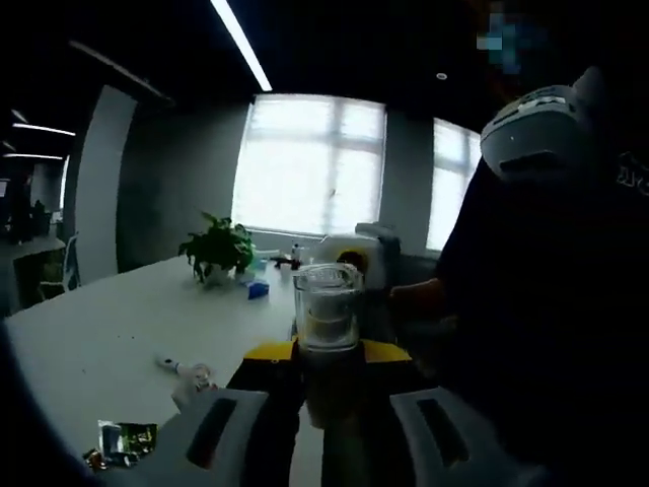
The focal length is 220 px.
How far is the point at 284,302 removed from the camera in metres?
0.943

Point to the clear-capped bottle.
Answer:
(327, 325)

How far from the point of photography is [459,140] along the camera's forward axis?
7.686 feet

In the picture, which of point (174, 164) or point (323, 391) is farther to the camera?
point (174, 164)

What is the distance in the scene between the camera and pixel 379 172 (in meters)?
2.441

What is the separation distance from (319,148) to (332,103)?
0.660 metres

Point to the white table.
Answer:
(112, 325)

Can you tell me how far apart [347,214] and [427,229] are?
1025 mm

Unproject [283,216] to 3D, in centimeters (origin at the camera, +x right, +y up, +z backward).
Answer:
(-53.8, 31.6, -251.8)

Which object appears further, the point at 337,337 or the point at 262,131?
the point at 262,131

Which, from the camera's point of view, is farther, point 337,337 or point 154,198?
point 154,198

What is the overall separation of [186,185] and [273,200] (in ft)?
4.261

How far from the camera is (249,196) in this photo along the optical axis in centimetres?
248.6

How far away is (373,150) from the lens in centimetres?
240.9

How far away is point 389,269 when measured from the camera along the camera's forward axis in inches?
7.69

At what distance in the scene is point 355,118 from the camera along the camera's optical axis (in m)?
2.353

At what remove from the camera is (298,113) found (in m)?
2.352

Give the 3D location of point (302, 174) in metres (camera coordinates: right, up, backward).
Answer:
(-0.306, 0.820, -2.450)

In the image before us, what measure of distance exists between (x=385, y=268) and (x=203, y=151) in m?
3.018
